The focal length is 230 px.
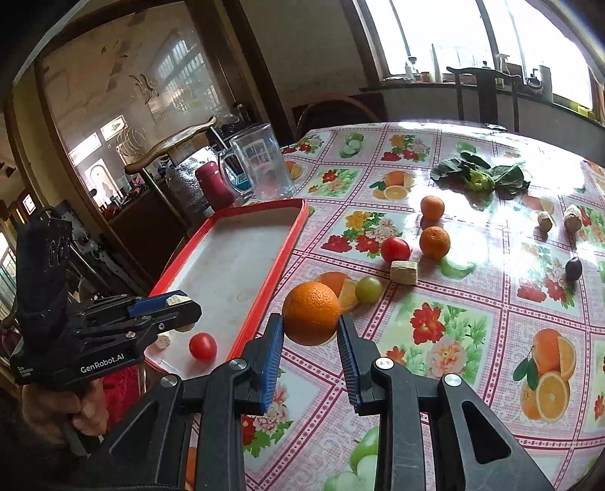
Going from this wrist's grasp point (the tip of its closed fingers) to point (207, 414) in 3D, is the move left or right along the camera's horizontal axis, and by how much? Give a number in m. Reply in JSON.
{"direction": "left", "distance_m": 0.029}

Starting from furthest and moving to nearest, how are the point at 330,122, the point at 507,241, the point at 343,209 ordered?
the point at 330,122 → the point at 343,209 → the point at 507,241

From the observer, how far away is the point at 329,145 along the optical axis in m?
0.498

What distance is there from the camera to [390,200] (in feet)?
1.102

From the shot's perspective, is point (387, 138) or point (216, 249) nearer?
point (216, 249)

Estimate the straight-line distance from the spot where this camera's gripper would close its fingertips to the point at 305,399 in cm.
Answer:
9.2

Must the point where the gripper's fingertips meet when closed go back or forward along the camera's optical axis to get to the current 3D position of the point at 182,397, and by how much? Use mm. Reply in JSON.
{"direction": "back", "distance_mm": 71}

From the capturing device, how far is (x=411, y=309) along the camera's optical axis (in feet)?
0.667

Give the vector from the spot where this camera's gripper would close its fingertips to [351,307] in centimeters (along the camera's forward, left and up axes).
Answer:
(9.9, -4.1, -1.1)

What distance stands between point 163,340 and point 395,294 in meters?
0.287

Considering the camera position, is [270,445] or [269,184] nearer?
[270,445]

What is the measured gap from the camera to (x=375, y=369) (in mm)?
71

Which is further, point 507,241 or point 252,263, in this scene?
point 252,263

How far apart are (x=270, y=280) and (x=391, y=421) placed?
0.712 feet

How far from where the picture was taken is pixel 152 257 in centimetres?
108.9

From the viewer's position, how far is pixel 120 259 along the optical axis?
96.0 cm

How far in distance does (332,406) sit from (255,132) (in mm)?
394

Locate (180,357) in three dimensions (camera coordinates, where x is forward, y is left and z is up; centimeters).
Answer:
(23.7, 15.8, -12.0)

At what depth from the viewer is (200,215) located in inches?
30.86

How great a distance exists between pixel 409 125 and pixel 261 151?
34.4 cm

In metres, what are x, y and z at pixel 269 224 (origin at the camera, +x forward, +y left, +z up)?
(0.383, 0.066, 0.060)

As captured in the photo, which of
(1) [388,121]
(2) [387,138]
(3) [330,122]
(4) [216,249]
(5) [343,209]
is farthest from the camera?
(3) [330,122]

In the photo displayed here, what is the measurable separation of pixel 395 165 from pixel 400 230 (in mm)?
179

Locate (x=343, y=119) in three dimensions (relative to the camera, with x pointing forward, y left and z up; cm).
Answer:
(152.0, -26.0, 106.5)

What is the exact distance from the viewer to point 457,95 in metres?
0.894

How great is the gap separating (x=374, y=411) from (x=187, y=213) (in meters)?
0.867

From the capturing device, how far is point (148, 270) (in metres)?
1.095
